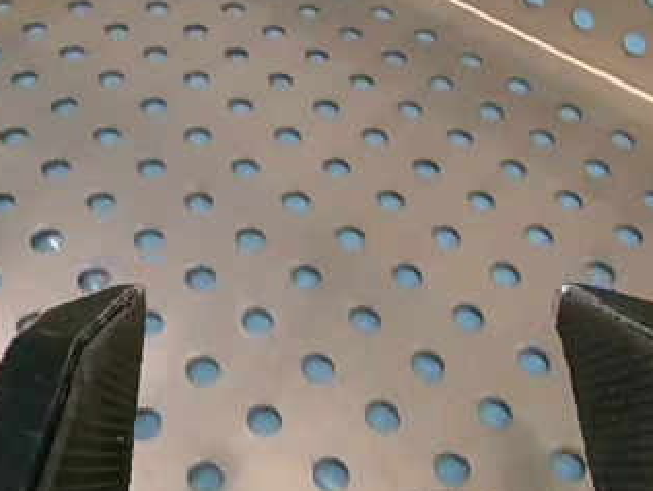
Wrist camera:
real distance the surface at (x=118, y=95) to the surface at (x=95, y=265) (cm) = 5.3
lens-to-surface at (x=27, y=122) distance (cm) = 18.7
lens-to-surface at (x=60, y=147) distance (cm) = 18.3
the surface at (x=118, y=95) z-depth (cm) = 19.7
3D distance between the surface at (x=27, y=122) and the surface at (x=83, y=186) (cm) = 2.5
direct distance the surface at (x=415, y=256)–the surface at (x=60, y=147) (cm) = 8.5
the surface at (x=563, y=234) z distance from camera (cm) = 18.9
